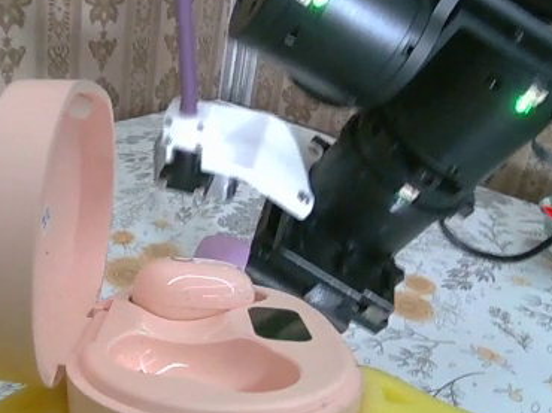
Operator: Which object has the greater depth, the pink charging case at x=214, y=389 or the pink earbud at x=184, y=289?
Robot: pink earbud
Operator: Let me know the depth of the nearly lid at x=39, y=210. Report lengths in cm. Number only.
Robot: 5.9
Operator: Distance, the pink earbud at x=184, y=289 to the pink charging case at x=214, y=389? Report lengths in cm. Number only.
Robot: 2.5
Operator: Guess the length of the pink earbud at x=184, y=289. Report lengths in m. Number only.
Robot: 0.019
